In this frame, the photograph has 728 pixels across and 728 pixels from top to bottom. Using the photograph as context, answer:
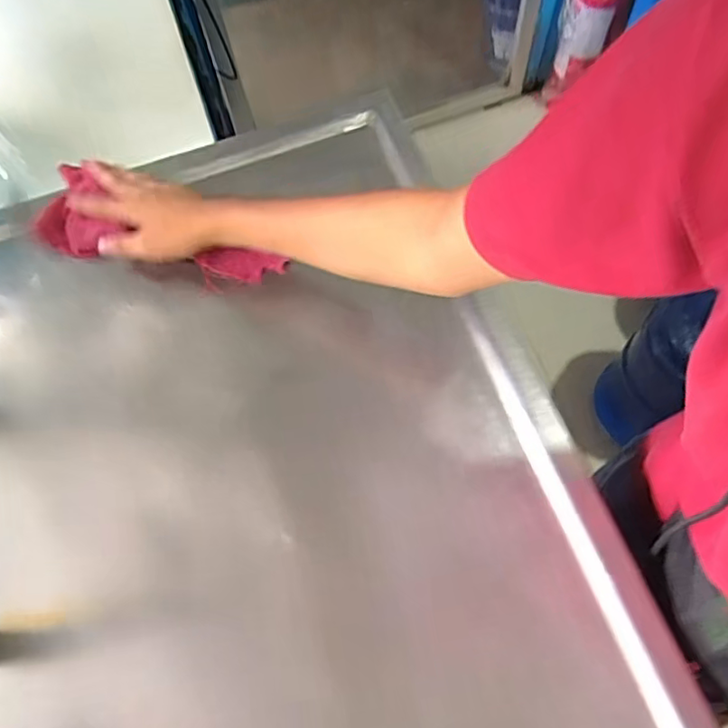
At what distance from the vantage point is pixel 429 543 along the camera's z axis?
46.9 cm

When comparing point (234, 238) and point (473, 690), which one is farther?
point (234, 238)

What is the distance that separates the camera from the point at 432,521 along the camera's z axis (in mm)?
477

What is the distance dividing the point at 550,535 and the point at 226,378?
32.5cm

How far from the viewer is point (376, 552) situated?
1.522 feet

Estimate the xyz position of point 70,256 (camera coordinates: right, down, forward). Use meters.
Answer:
(-0.305, -0.106, 0.607)

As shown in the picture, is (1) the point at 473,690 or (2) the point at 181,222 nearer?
(1) the point at 473,690

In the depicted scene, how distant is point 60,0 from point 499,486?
2.839ft

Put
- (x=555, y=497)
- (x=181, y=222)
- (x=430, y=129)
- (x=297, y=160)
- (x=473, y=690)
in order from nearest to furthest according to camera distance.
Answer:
(x=473, y=690) → (x=555, y=497) → (x=181, y=222) → (x=297, y=160) → (x=430, y=129)

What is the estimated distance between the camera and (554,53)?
1.715 meters

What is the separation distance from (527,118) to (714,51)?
1.812m

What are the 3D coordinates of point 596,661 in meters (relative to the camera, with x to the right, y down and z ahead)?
(0.179, 0.230, 0.416)

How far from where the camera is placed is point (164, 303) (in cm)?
58.6

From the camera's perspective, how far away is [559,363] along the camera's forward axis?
1.423 m

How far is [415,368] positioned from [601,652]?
0.283m

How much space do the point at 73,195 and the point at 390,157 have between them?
332 mm

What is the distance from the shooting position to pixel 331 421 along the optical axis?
0.517m

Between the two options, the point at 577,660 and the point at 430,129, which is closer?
the point at 577,660

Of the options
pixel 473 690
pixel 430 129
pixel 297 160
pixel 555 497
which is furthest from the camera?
pixel 430 129

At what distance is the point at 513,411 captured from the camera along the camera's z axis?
50.9 centimetres

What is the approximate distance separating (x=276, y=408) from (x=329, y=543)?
0.131 meters

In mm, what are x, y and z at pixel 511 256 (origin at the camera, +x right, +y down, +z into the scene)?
(87, -61, 346)

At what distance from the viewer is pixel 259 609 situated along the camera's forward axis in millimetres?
455
